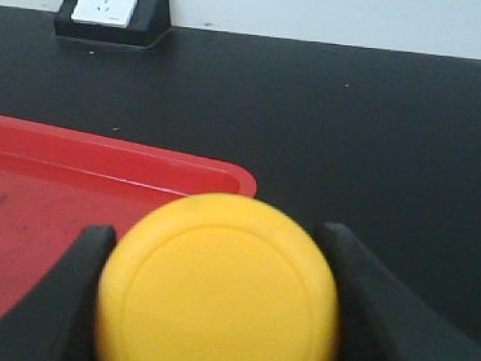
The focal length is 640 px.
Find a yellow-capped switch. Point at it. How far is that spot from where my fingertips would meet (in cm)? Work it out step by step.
Where the fingertips would meet: pixel (215, 272), depth: about 12.0 cm
Yellow-capped switch: pixel (215, 324), depth: about 9.6 cm
Forward = object depth - fingertip depth = 9.6 - 12.0 = -2.4 cm
Right of the fingertips: about 0.0 cm
Down from the fingertips: about 0.2 cm
Straight-line distance = sqrt(forward^2 + right^2 + down^2) = sqrt((-2.4)^2 + 0.0^2 + 0.2^2) = 2.4 cm
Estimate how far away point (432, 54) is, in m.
0.854
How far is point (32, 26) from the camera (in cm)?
96.3
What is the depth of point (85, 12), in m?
0.909
